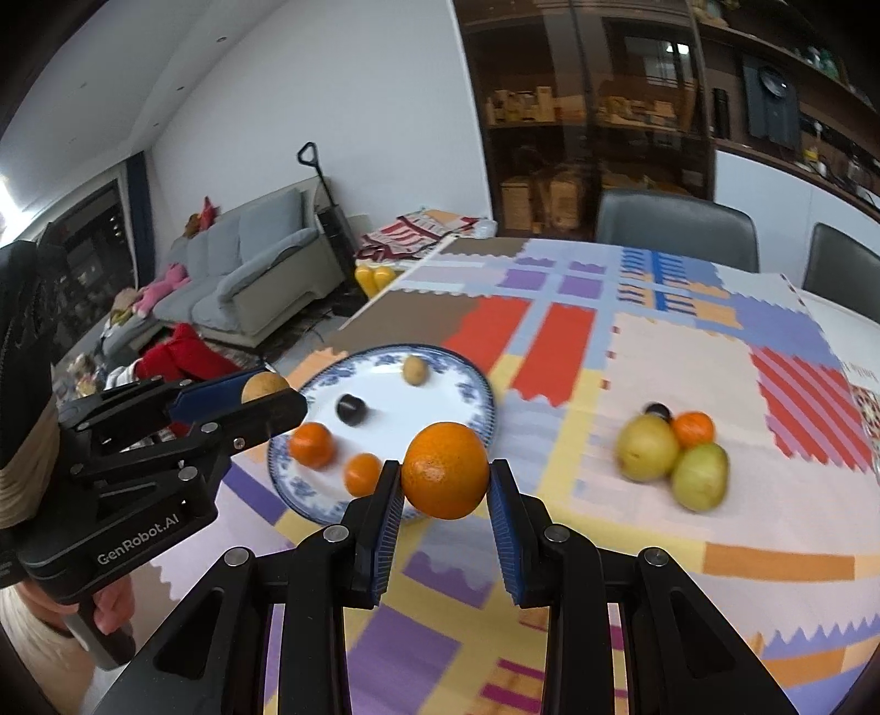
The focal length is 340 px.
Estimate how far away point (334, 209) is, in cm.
167.7
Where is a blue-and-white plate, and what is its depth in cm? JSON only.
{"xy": [456, 393], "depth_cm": 31.9}
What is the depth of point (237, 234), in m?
2.161
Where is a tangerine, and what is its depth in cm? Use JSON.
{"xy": [444, 472], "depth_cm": 10.5}
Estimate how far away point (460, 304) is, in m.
0.461
